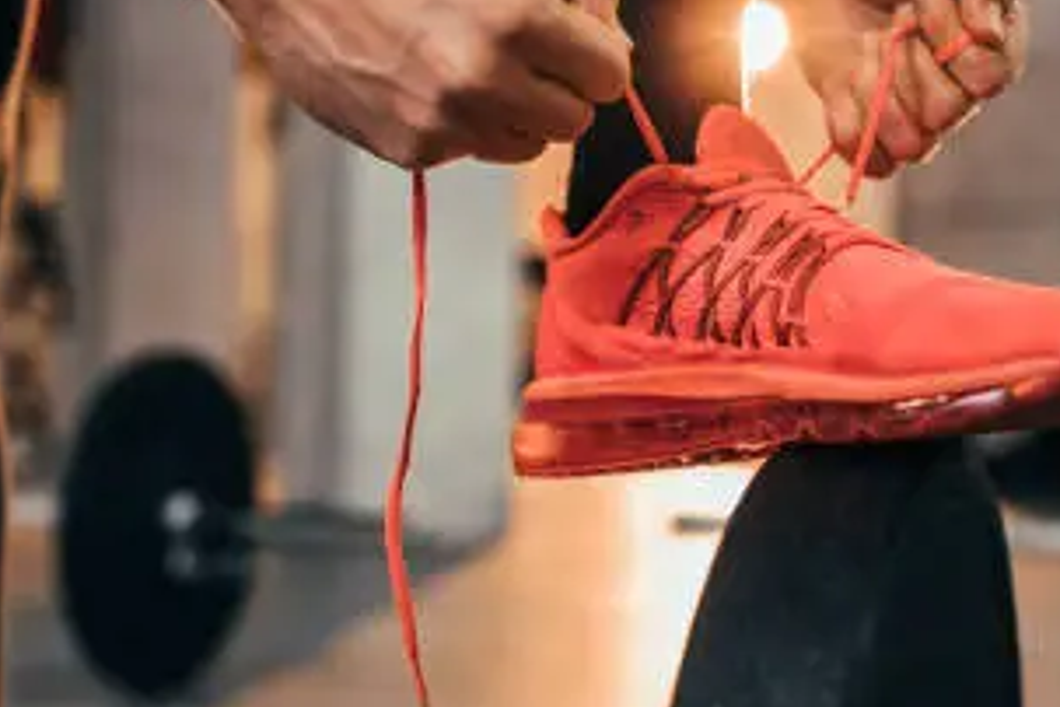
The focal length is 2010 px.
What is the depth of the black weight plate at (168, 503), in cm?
196.4
